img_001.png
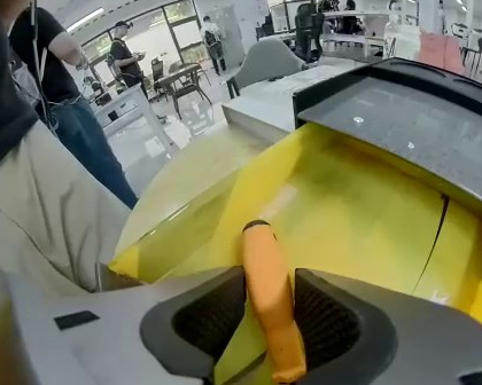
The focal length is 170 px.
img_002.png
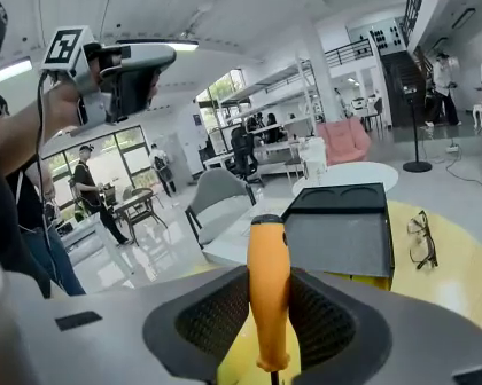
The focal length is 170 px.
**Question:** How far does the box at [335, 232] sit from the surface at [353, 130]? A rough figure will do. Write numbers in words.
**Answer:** Two hundred thirty-eight centimetres

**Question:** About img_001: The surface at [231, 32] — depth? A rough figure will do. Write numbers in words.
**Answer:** Four hundred thirty-six centimetres

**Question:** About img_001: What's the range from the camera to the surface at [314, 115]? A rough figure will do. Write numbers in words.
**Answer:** Thirteen centimetres

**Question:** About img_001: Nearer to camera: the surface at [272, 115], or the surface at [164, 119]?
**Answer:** The surface at [272, 115]

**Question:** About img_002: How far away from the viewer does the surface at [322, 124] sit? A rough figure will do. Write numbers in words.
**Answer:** Two hundred twenty-six centimetres

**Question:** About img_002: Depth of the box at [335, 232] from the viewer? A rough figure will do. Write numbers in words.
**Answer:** Twenty-six centimetres

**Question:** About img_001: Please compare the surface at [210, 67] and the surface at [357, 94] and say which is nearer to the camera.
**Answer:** The surface at [357, 94]

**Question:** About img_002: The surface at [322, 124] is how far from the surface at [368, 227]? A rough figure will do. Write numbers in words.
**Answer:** Two hundred forty-eight centimetres

